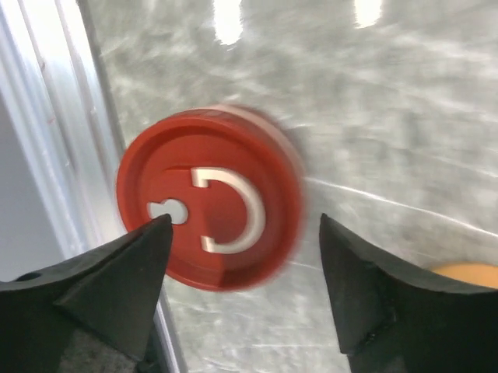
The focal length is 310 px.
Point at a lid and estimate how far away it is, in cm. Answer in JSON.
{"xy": [216, 167], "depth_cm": 17.1}
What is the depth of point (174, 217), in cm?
18.5
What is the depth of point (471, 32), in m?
0.178
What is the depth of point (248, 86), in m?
0.212
